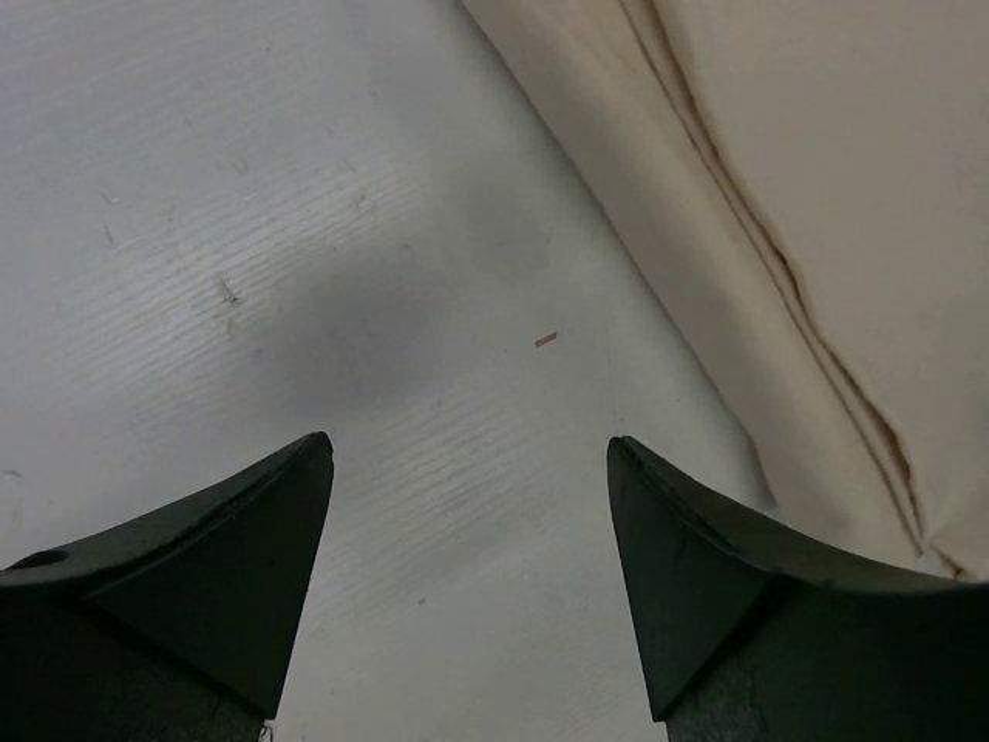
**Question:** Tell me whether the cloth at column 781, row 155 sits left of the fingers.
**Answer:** No

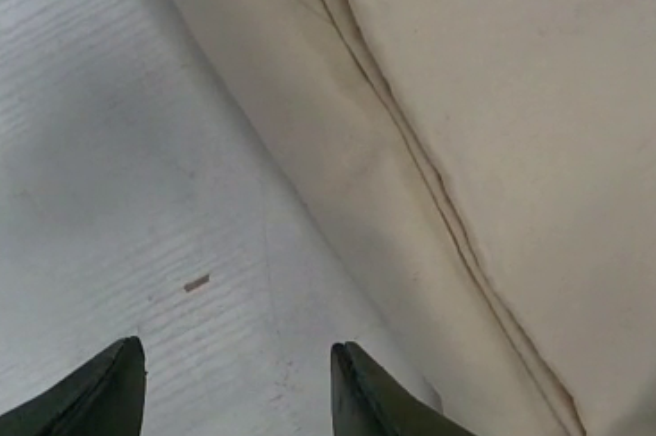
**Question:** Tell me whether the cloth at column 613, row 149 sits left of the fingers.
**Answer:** No

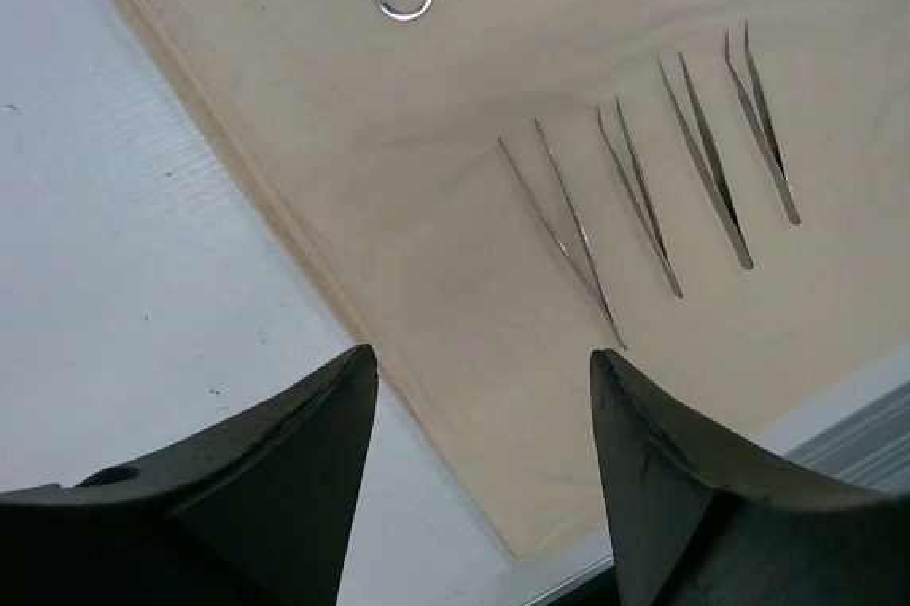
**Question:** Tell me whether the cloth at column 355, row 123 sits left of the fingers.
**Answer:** Yes

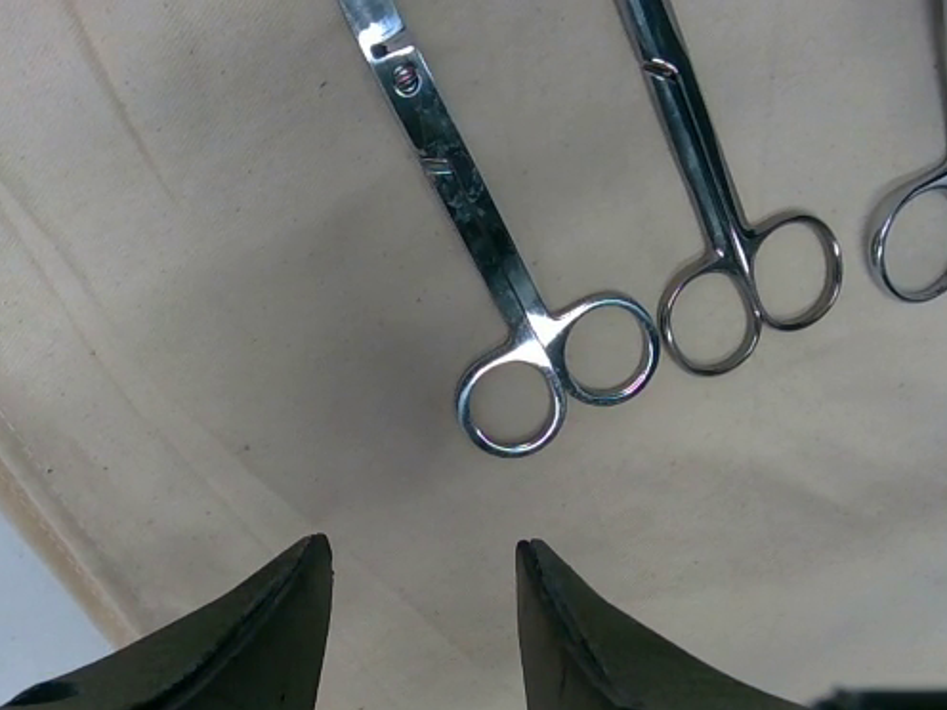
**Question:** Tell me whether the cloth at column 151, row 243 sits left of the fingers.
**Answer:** Yes

